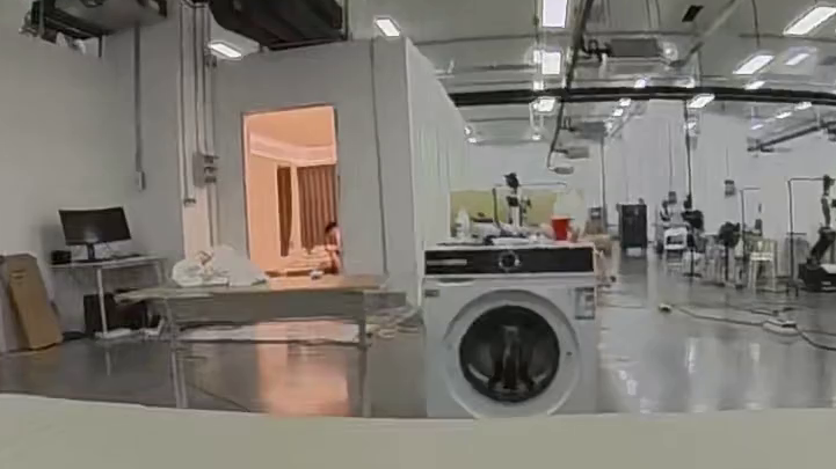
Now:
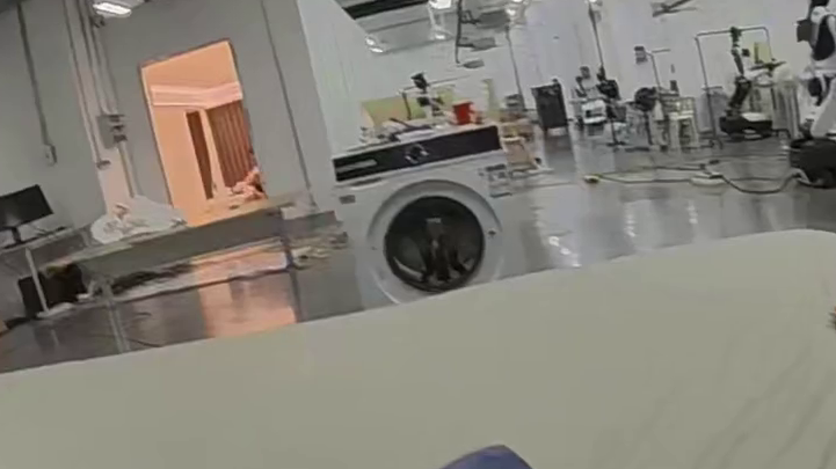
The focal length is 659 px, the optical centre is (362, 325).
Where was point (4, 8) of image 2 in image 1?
[122, 29]
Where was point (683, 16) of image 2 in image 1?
[777, 156]
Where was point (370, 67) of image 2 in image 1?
[464, 157]
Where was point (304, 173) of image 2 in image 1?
[384, 250]
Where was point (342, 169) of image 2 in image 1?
[432, 263]
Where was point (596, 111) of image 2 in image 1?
[677, 238]
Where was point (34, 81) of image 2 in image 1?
[137, 106]
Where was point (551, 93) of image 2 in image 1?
[635, 212]
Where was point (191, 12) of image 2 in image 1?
[303, 70]
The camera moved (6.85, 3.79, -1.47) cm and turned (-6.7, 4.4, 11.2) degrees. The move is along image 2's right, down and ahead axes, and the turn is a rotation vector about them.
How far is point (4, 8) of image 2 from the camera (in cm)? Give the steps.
In image 1: (122, 29)
Lens distortion: too large to triangulate
Estimated depth ≈ 597.6 cm
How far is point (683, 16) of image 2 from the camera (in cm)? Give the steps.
In image 1: (777, 156)
Lens distortion: too large to triangulate
Estimated depth ≈ 736.6 cm
